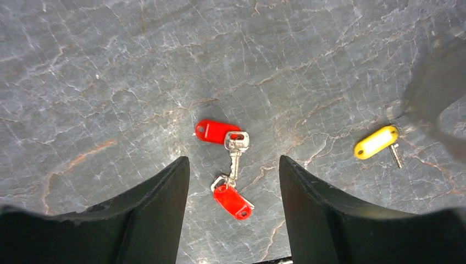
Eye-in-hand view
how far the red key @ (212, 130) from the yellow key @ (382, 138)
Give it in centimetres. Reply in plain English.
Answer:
The straight-line distance between the red key @ (212, 130) and the yellow key @ (382, 138) is 18.0 centimetres.
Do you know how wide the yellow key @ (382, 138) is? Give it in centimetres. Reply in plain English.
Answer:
The width across the yellow key @ (382, 138) works out to 2.0 centimetres.
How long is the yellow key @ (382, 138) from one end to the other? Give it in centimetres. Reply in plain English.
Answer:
The physical length of the yellow key @ (382, 138) comes to roughly 5.2 centimetres.
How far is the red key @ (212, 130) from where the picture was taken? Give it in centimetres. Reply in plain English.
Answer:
The red key @ (212, 130) sits 23.7 centimetres from the camera.
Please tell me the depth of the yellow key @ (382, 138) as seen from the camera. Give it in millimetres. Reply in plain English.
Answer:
Looking through the camera, the yellow key @ (382, 138) is about 252 millimetres away.
